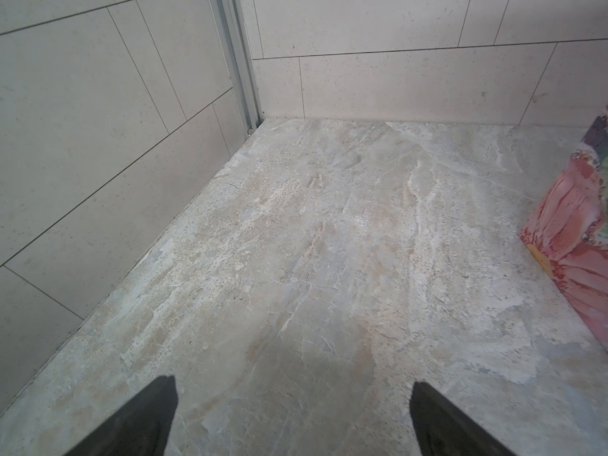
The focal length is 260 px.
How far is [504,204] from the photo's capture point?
0.796 ft

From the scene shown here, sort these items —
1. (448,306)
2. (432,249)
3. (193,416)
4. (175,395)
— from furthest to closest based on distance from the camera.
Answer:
(432,249) → (448,306) → (193,416) → (175,395)

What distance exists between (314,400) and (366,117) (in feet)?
1.274

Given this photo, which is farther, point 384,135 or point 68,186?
point 384,135

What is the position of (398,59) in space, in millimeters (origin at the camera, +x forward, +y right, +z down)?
(362, 126, -212)

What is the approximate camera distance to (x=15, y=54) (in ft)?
0.659

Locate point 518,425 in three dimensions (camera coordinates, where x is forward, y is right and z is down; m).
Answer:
(0.133, 0.113, 0.097)

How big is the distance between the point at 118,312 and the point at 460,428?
247 millimetres

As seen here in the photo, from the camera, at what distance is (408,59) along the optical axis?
35.8 cm

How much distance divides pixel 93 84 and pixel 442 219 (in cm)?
35.7

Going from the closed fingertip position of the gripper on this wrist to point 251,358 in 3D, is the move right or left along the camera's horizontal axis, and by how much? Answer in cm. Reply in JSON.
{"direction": "left", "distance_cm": 3.2}

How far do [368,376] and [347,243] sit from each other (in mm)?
104

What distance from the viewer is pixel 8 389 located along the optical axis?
0.683ft

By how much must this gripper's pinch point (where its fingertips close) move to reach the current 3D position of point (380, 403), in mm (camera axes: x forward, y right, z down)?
(55, 49, 40)

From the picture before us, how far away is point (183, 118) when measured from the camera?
13.92 inches

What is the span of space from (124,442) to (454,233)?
24.6 centimetres

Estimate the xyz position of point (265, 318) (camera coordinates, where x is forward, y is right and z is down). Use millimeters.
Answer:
(191, -30, 65)

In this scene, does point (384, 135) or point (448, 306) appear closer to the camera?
point (448, 306)

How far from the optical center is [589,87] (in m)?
0.316

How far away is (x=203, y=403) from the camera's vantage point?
0.509ft

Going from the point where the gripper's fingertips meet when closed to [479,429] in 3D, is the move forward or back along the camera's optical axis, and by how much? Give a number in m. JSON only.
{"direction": "back", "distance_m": 0.022}

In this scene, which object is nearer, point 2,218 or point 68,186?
point 2,218

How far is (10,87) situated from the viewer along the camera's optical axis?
199mm

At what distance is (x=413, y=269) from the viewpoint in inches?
8.08

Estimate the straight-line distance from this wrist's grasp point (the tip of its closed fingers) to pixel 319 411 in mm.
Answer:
73

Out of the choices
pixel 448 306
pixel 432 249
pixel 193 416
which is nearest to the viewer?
pixel 193 416

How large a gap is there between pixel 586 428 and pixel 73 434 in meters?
0.293
